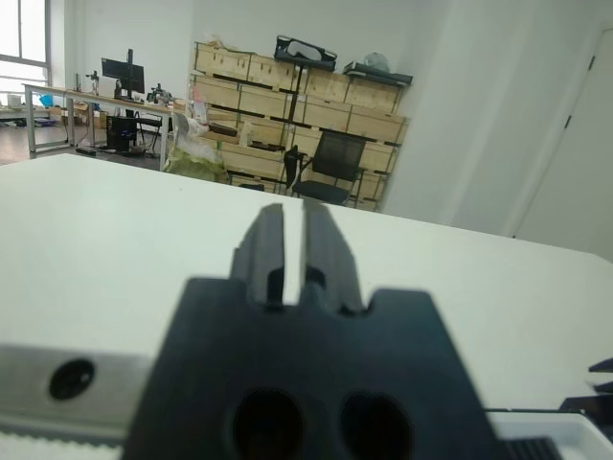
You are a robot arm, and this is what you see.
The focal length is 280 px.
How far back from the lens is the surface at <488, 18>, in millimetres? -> 2121 mm
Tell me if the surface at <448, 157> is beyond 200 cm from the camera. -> yes
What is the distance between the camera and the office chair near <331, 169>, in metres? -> 2.538 m
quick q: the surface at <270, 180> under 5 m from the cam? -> yes
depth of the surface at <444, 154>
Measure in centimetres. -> 245.3 cm
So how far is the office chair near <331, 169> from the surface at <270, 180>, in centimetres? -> 58.8 cm
